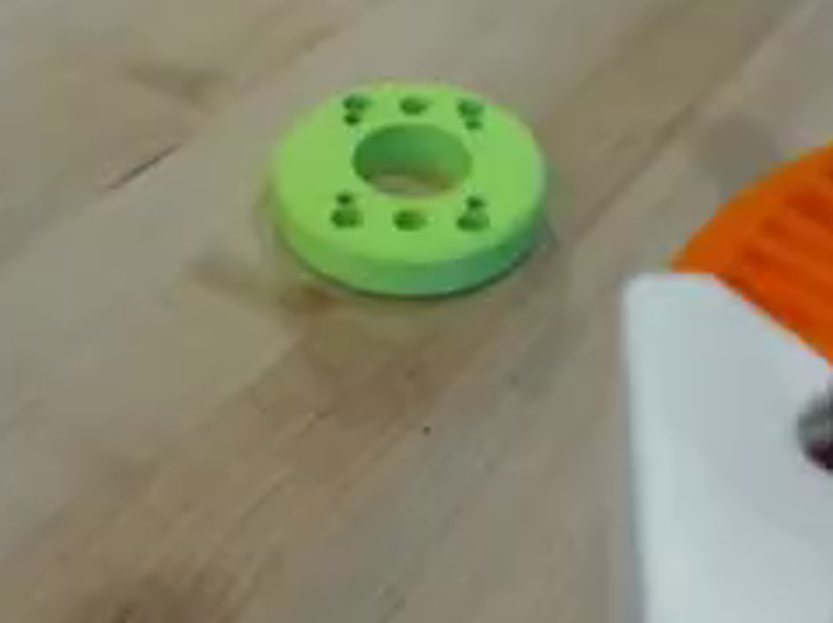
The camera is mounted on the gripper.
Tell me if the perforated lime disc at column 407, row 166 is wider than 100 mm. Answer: no
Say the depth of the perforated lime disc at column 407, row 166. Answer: The depth is 433 mm.
